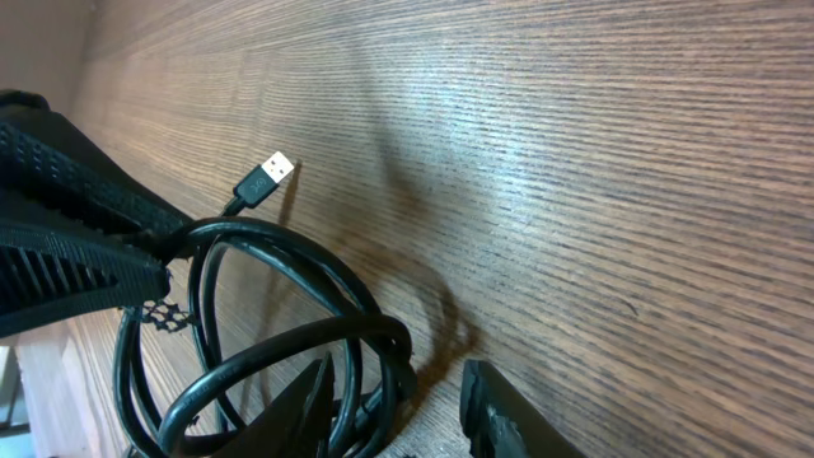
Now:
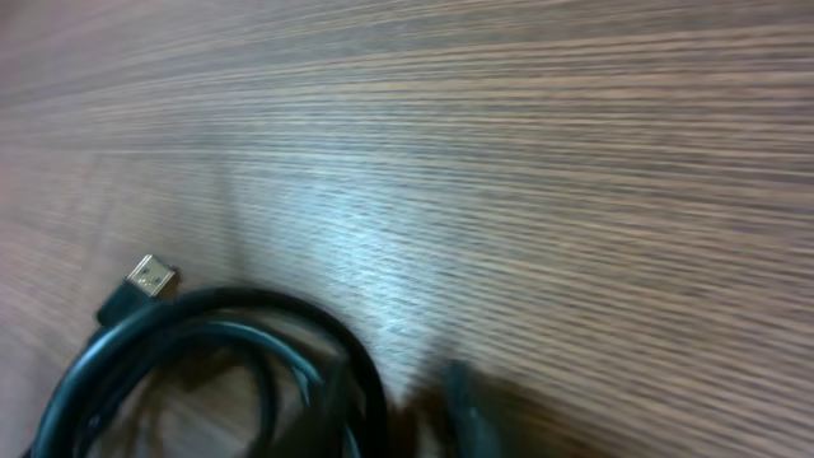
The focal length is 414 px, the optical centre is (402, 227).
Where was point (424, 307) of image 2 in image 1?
[546, 130]
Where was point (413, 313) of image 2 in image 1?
[536, 137]
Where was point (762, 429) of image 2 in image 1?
out of view
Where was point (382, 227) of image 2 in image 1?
[504, 67]
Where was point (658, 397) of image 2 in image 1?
[778, 178]
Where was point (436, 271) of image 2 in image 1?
[558, 98]
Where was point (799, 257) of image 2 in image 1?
out of view
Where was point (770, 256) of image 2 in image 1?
out of view
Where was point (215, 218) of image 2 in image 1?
[353, 85]
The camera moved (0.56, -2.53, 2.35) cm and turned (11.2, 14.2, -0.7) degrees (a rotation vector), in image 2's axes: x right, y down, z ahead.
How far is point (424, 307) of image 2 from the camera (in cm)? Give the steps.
In image 1: (546, 130)
Lens distortion: small
With the camera's turn undone = (546, 130) rotated by (-11.2, -14.2, 0.7) degrees = (436, 217)
Disparity in y = 217 − 307 = -90 px
Pixels from centre = 217 − 227 = -10 px
Depth = (focal length × move down − pixels from centre × move ahead) ÷ disparity = (414 × (-2.53) − (-10) × 2.35) ÷ (-90) = (-1047.42 − (-23.5)) ÷ (-90) = -1023.92 ÷ (-90) = 11.4 cm
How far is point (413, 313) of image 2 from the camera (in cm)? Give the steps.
In image 1: (536, 137)
Lens distortion: small
With the camera's turn undone = (536, 137) rotated by (-11.2, -14.2, 0.7) degrees = (428, 223)
Disparity in y = 223 − 313 = -90 px
Pixels from centre = 223 − 227 = -4 px
Depth = (focal length × move down − pixels from centre × move ahead) ÷ disparity = (414 × (-2.53) − (-4) × 2.35) ÷ (-90) = (-1047.42 − (-9.4)) ÷ (-90) = -1038.02 ÷ (-90) = 11.5 cm
